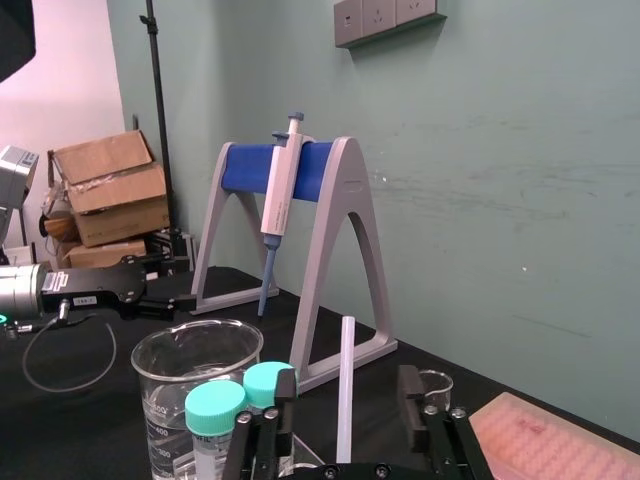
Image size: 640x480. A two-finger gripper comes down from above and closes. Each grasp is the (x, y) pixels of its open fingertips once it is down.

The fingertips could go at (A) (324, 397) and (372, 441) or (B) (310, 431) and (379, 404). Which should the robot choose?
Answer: B

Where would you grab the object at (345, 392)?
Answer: [[317, 410], [375, 412]]

